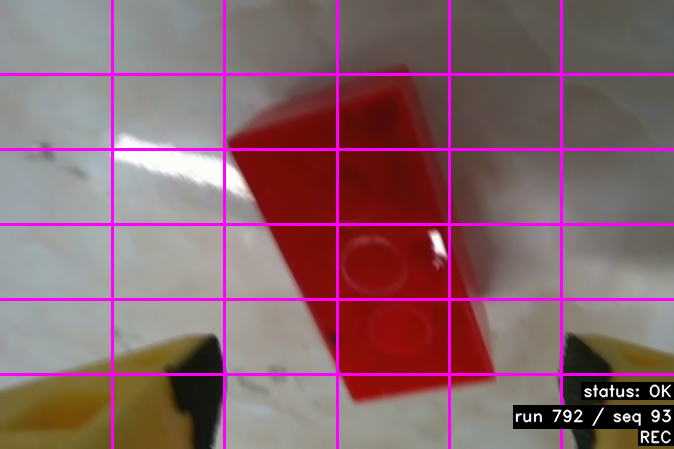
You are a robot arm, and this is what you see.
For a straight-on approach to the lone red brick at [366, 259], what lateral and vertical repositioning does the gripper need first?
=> Left: 5 mm and up: 20 mm.
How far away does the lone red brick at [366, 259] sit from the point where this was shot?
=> 90 mm.
